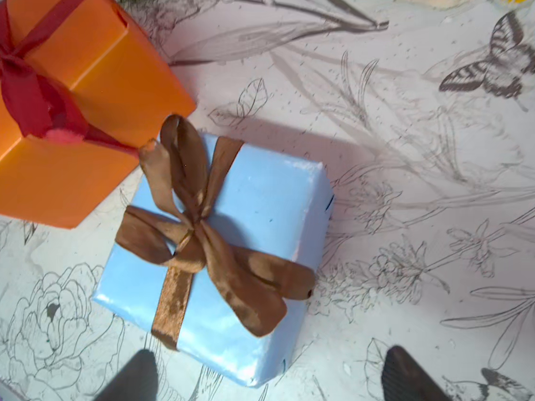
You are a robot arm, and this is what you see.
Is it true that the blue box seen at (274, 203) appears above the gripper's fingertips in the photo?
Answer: Yes
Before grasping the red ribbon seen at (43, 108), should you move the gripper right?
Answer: No
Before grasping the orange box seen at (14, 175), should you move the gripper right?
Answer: No
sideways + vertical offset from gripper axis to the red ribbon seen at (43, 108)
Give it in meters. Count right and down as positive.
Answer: -0.154, -0.034
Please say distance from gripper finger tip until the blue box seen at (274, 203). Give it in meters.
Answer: 0.118
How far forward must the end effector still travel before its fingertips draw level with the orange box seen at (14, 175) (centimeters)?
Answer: 16.5
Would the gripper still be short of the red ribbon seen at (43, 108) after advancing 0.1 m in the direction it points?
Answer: Yes
